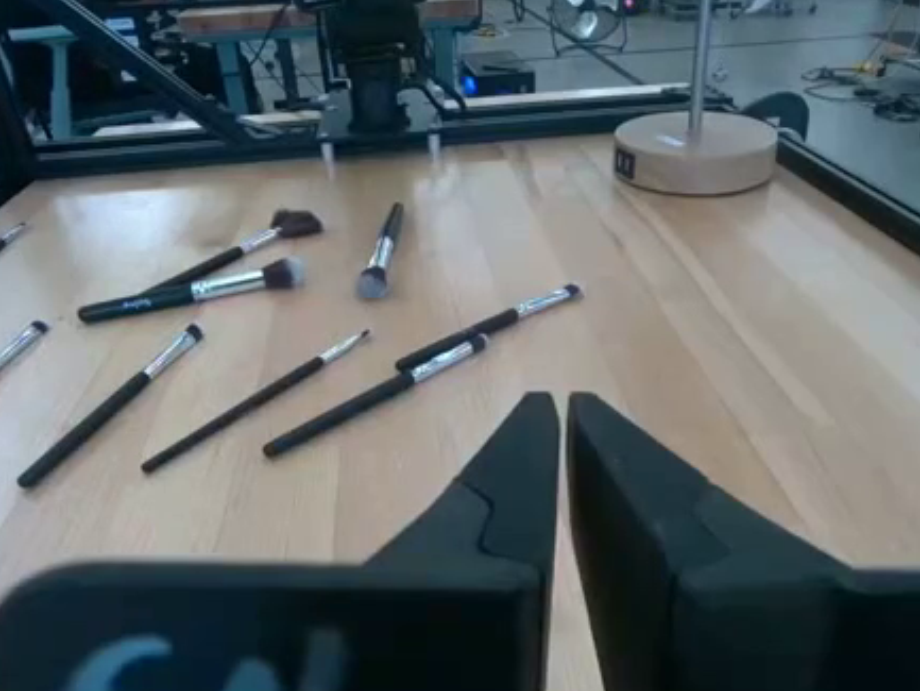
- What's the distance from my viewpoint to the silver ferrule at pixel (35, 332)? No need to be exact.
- about 43 cm
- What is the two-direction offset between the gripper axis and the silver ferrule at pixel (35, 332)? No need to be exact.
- left: 30 cm / down: 10 cm
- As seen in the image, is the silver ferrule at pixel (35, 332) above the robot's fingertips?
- yes
